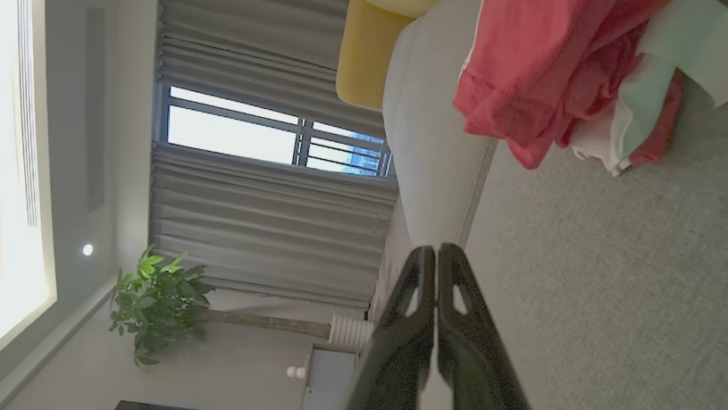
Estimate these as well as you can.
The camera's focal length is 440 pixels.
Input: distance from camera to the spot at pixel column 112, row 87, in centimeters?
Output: around 362.5 centimeters
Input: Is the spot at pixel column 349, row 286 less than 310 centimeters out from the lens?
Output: nope
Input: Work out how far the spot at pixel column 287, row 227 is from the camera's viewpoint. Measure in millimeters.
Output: around 4123 millimeters
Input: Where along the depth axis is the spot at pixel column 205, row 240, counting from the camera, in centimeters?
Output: around 418.4 centimeters
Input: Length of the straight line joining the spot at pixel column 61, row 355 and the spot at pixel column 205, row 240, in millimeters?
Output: around 1347 millimeters
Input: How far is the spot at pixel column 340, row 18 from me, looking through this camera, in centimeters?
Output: around 352.3 centimeters
